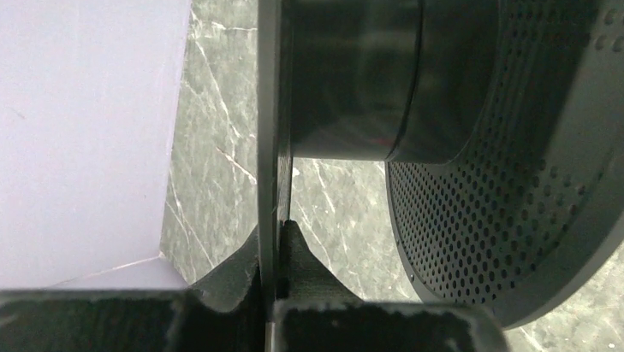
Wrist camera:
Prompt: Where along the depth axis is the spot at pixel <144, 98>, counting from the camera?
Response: Roughly 21.9 inches

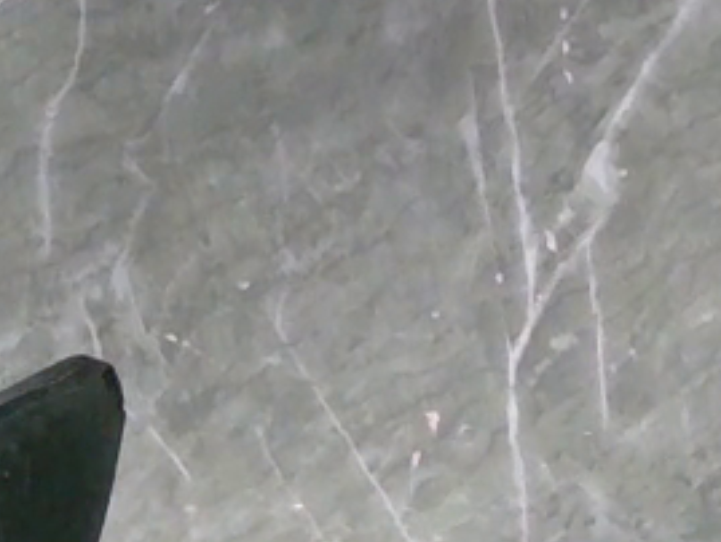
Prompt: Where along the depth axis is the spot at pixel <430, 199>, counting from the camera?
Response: Roughly 14.2 inches

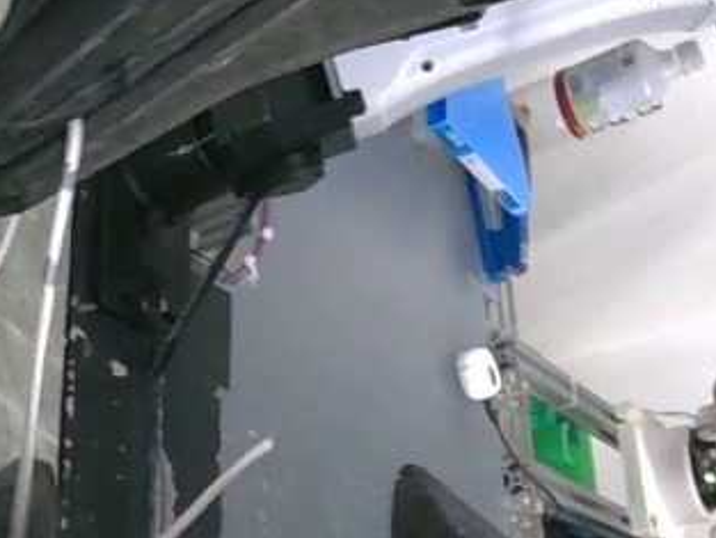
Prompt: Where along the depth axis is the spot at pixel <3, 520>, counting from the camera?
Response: Roughly 4.5 inches

